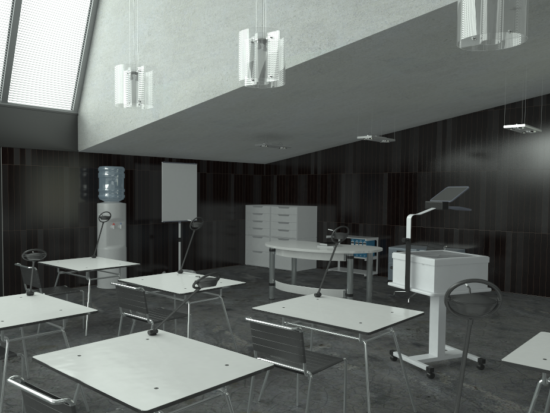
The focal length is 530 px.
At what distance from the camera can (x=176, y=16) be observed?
6.16 metres

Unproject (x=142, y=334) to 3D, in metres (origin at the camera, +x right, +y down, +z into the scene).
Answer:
(-0.72, 0.69, 2.82)

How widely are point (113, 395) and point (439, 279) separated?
9.04ft

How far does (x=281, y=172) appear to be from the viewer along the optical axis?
10.4 m

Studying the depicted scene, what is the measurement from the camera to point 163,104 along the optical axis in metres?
6.31

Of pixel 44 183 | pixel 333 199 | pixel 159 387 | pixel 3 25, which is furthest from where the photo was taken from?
pixel 333 199

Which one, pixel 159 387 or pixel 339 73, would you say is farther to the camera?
pixel 339 73

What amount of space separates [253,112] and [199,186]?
315 centimetres

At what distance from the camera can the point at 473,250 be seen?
7.92 m

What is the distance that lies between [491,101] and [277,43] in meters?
4.54

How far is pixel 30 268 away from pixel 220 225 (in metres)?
4.88

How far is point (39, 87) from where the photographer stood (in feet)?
23.3

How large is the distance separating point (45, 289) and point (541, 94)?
22.1ft

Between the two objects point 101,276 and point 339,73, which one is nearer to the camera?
point 339,73

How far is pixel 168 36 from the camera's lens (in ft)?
20.5

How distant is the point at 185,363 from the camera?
2.37 metres

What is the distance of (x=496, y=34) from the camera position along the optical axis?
112 inches

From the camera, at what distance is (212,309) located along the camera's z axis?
6351 mm

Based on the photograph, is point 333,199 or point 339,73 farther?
point 333,199

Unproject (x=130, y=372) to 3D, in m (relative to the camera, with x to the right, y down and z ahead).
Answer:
(-0.62, 0.71, 2.24)

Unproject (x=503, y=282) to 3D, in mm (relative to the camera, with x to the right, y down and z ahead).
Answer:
(3302, 1100, 7651)

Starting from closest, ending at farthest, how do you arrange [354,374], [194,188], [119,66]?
[354,374], [119,66], [194,188]

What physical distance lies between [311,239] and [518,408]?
20.6 feet
